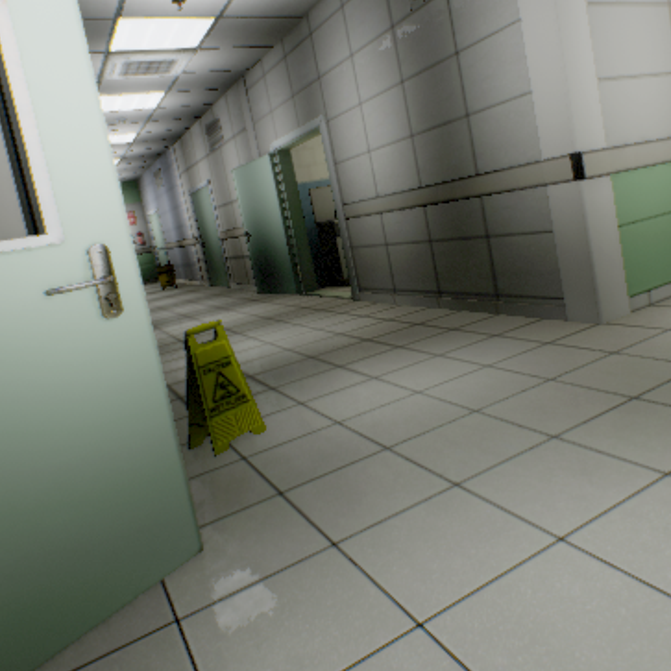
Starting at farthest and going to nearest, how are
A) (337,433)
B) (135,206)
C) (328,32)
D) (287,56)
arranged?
(135,206)
(287,56)
(328,32)
(337,433)

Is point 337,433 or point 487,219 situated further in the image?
point 487,219

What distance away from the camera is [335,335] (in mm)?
5280

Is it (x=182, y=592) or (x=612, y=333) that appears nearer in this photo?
(x=182, y=592)

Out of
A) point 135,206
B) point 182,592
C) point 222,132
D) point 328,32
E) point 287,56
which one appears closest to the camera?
point 182,592

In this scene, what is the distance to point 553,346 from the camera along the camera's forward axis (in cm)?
359

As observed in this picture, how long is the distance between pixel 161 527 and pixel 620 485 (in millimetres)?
1480

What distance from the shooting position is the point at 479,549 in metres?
1.79

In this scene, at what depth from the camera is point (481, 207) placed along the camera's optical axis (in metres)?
4.61

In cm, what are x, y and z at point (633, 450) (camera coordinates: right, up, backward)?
(110, -41, -215)

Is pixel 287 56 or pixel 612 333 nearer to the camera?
pixel 612 333

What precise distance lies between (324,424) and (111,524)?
1405 millimetres

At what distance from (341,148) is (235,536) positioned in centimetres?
509

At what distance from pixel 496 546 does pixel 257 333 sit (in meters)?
4.61

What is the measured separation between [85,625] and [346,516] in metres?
0.83

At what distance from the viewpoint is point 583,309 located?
12.9ft

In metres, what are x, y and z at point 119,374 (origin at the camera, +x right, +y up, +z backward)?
(-0.64, -0.10, -1.87)

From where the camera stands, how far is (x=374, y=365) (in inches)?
159

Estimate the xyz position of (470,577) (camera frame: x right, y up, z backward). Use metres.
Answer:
(0.38, -0.65, -1.69)

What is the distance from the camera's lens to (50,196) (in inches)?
66.5

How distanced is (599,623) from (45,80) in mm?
2025

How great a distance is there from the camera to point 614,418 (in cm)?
243

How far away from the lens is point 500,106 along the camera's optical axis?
411 centimetres
